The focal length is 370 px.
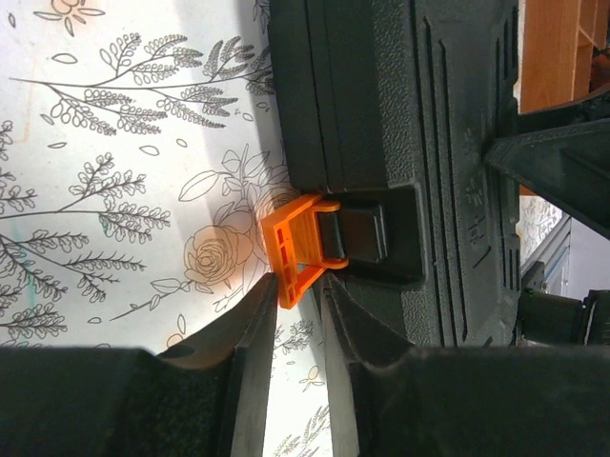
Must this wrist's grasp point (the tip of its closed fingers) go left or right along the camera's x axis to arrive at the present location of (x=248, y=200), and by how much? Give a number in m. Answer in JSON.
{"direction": "left", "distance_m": 0.023}

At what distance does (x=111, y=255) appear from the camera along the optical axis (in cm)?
13.0

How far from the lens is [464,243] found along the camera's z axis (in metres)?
0.18

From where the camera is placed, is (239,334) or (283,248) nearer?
(239,334)

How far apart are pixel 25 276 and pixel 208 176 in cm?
7.2

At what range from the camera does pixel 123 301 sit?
13.5 cm

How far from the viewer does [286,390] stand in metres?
0.20

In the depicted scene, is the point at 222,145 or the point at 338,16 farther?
the point at 222,145

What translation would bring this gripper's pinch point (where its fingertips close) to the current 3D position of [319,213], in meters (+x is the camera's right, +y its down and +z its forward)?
(0.009, -0.027, 0.015)

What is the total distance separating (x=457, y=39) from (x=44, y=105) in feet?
0.52

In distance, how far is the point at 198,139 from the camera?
149 mm

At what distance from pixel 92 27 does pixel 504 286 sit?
24.2 cm

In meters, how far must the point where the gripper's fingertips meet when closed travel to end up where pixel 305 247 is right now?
0.02

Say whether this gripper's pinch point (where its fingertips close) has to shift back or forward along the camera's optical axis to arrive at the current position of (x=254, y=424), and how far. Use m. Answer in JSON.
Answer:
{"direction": "back", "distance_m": 0.067}

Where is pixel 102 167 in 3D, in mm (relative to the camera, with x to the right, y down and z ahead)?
(-70, -23, 125)

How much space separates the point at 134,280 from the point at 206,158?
0.182 feet

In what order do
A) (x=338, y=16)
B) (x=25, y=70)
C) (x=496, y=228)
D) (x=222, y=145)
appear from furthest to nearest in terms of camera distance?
1. (x=496, y=228)
2. (x=222, y=145)
3. (x=338, y=16)
4. (x=25, y=70)

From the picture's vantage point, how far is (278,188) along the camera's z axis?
0.18 meters

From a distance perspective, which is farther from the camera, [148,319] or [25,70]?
[148,319]

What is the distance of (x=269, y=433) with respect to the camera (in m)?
0.19

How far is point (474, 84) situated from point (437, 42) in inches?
1.52

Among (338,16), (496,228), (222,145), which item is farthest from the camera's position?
(496,228)

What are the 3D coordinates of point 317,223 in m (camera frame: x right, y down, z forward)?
(0.005, -0.005, 0.167)

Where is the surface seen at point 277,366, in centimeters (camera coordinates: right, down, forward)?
(-1.5, 6.9, 19.2)

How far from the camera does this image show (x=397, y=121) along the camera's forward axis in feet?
0.44

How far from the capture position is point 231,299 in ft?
0.55

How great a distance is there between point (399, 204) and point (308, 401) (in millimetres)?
130
